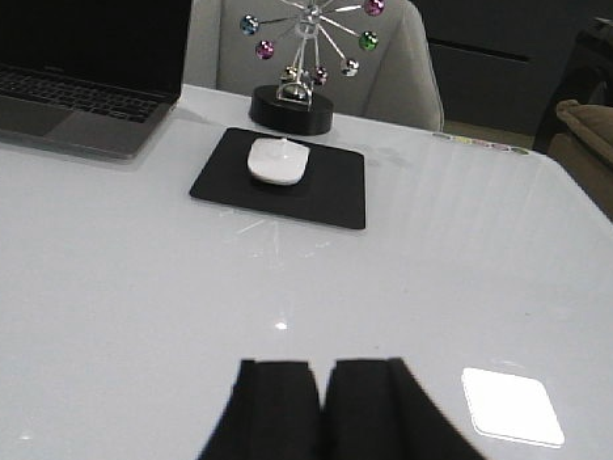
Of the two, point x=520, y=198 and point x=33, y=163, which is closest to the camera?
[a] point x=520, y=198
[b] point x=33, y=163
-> b
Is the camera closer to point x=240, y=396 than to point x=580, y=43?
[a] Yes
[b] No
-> a
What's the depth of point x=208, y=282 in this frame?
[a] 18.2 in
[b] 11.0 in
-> a
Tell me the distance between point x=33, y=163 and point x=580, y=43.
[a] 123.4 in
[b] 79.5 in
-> b
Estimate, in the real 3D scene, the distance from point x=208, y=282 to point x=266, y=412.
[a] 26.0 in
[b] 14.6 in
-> b
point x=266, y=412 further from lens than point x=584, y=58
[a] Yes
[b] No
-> b
